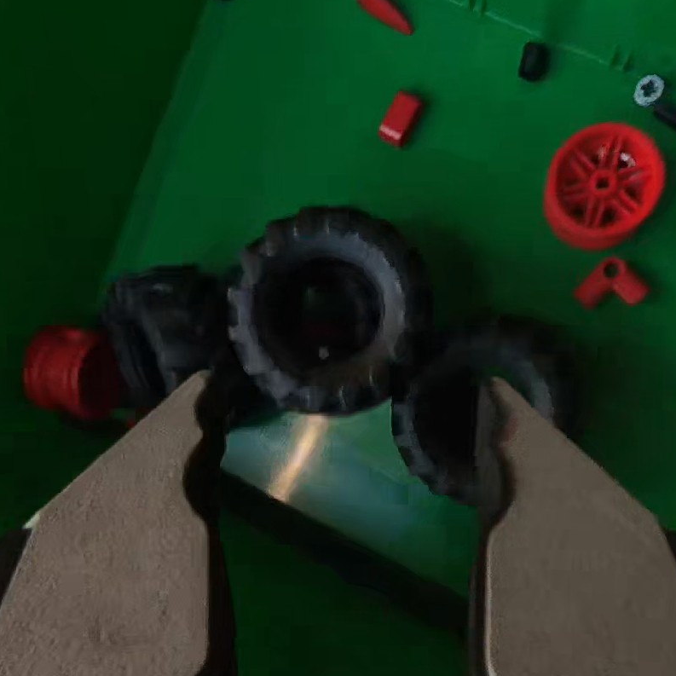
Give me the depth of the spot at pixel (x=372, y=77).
0.236 m
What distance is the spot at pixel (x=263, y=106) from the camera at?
0.244 m
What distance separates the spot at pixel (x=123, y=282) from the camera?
0.211 m
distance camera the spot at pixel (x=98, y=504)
0.095 m
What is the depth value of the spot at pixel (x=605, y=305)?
0.215 m
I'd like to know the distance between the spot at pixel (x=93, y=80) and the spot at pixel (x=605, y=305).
0.169 m
